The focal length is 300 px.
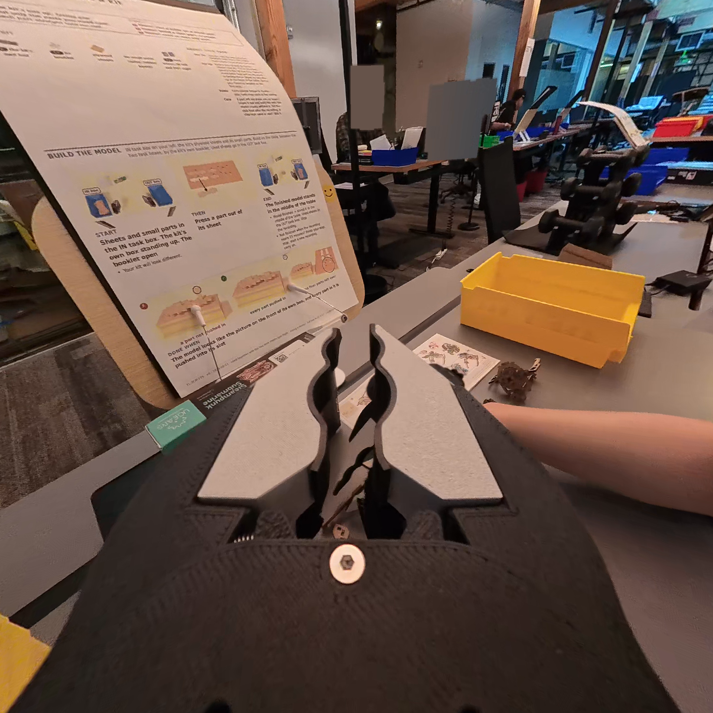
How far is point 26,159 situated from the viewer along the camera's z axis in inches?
9.76

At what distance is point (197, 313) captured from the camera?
0.330 metres

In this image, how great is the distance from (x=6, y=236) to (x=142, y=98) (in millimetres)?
4215

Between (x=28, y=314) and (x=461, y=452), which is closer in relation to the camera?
(x=461, y=452)

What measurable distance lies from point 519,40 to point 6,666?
24.074ft

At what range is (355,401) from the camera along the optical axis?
0.500 m

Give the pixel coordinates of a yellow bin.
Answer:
(552,305)

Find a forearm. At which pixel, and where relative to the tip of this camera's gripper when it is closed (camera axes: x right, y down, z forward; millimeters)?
(578, 443), offset (239, 108, 168)

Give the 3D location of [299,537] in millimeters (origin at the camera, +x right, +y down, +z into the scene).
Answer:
(-65, 205, 339)

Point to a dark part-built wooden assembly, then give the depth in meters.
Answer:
(513,380), 0.471 meters

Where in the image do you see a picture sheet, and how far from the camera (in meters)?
(455, 357), 0.582 meters

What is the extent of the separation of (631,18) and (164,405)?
7573 millimetres

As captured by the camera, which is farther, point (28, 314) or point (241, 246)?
point (28, 314)

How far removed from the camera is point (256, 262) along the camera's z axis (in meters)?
0.375

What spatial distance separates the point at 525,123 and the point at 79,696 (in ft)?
16.800

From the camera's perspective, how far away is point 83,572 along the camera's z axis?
327 mm

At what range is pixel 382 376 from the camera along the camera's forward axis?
0.101m

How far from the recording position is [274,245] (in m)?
0.387

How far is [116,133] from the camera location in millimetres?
281

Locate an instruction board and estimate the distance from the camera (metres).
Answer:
(173,193), 0.310 metres

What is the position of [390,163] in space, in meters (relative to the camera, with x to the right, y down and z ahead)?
(0.254, -1.458, 2.257)

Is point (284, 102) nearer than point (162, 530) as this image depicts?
No
